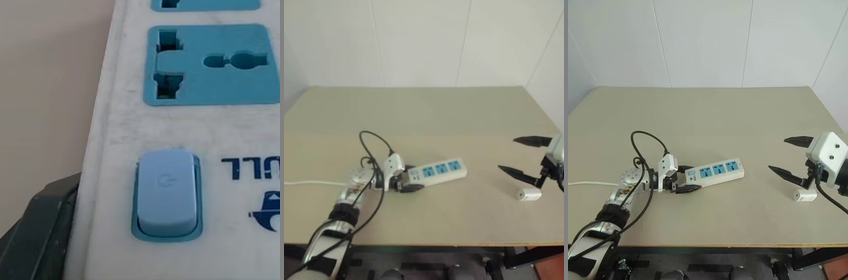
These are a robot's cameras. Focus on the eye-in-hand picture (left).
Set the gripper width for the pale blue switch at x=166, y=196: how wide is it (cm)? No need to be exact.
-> 1 centimetre
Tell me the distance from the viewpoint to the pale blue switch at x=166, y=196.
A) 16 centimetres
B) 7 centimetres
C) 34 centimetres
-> B)
